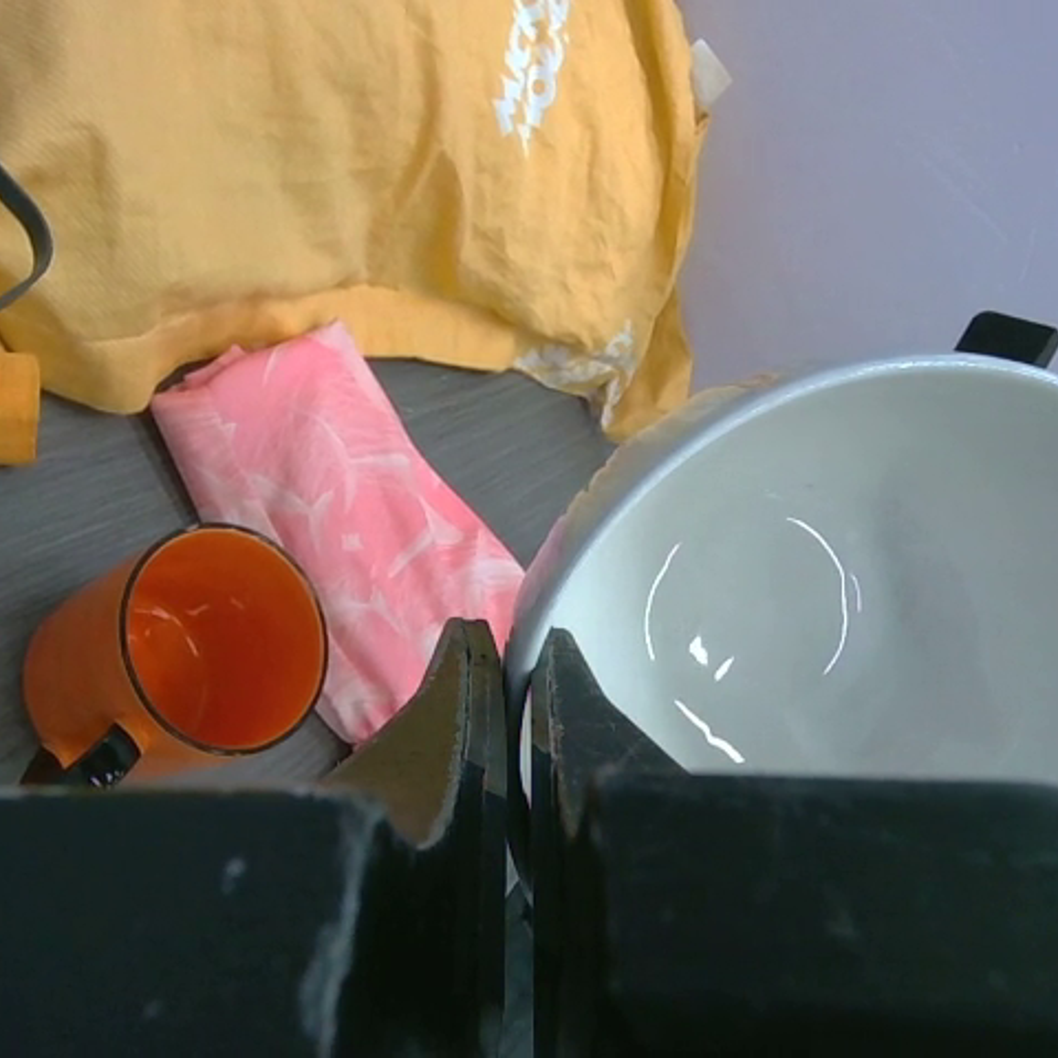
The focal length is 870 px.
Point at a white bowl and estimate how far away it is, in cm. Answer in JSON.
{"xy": [920, 567], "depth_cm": 17.7}
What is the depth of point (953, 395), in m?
0.14
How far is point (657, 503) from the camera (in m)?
0.17
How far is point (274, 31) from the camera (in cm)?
38.0
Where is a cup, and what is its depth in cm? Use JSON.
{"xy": [186, 660], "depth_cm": 38.2}
